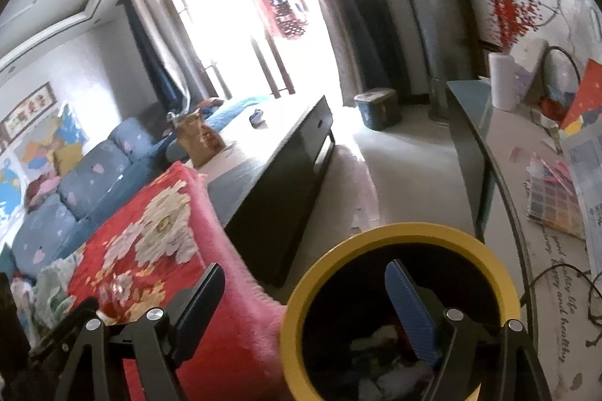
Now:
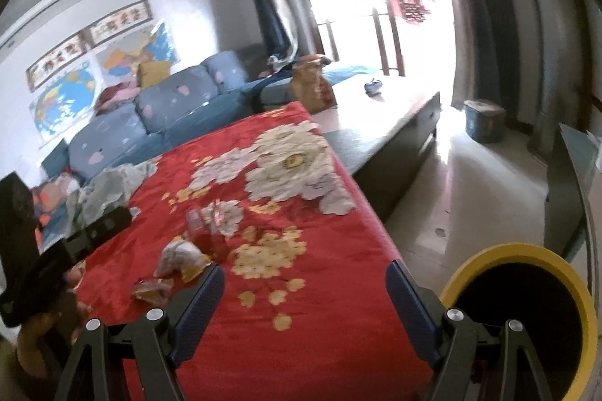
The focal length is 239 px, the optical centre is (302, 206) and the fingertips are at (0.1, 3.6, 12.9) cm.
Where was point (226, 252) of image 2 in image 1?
[123, 313]
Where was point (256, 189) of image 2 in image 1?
[141, 256]
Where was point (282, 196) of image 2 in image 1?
[155, 257]
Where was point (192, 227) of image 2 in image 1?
[101, 301]
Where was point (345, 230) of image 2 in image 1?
[188, 274]
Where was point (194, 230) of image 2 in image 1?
[103, 303]
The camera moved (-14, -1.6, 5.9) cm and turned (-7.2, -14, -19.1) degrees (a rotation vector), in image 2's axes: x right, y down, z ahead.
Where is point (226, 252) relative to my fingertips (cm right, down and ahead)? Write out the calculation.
Same point in image 1: (123, 313)
Lens distortion: too large to triangulate
Depth by eye ≈ 26.8 cm
Right of the camera ≈ -9.0 cm
Down from the camera ≈ 5.4 cm
From the fingertips = (right, down, depth) - fingertips = (-9.0, 5.4, 26.8) - (0.1, 3.6, 12.9) = (-9.1, 1.8, 13.9) cm
Would closing now pinch that exact spot? no
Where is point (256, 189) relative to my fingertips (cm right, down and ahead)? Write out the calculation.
Same point in image 1: (141, 256)
Lens distortion: too large to triangulate
Depth by eye ≈ 37.7 cm
Right of the camera = (x - centre x) · depth / focal length = (256 - 302) · 37.7 / 239 = -7.3 cm
Down from the camera = (y - centre y) · depth / focal length = (189 - 206) · 37.7 / 239 = -2.7 cm
From the fingertips = (right, down, depth) - fingertips = (-7.3, -2.7, 37.7) - (0.1, 3.6, 12.9) = (-7.4, -6.3, 24.8) cm
Would closing now pinch that exact spot? no
